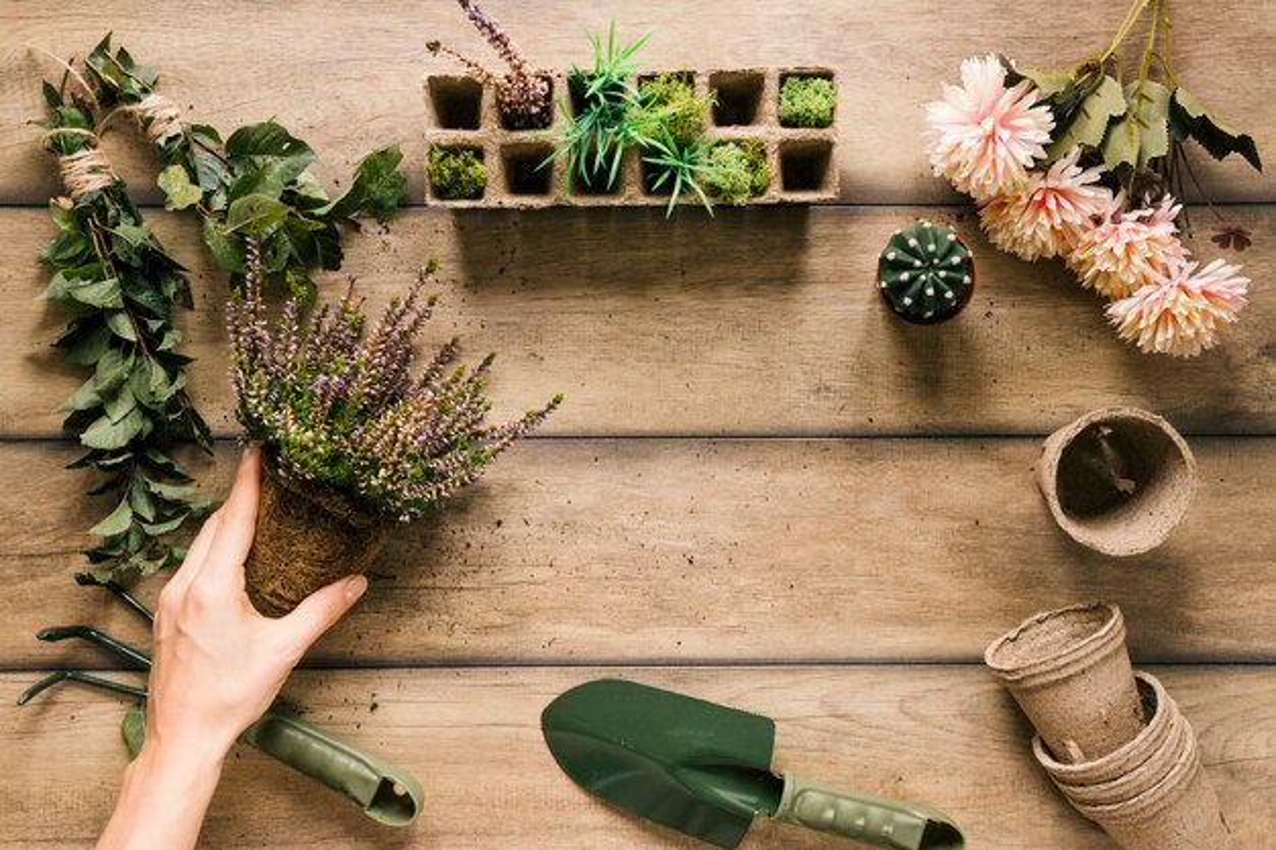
is the camera less than 20 inches away from the round peat pot at column 1073, row 679
No
How far is the gardening tool at column 263, row 732 from me, looking through this camera?
Approx. 34.7 inches
Estimate the true distance between the gardening tool at column 263, row 732 and the potted heather plant at column 349, row 433.
Approx. 7.7 inches
camera to the spiky green plant at column 600, row 111 distance pls
Approx. 32.5 inches
Estimate how far from the lens the potted heather plant at column 349, row 433 is.
Approx. 32.0 inches
Distance from camera to the spot at pixel column 844, row 217: does it exceed 20 inches?
Yes
How far is the pink chrysanthemum flower at column 985, row 131 from where the picture was taken?
Approx. 32.3 inches
I'd like the distance from the camera to the spot at pixel column 37, row 25.
Approx. 34.7 inches
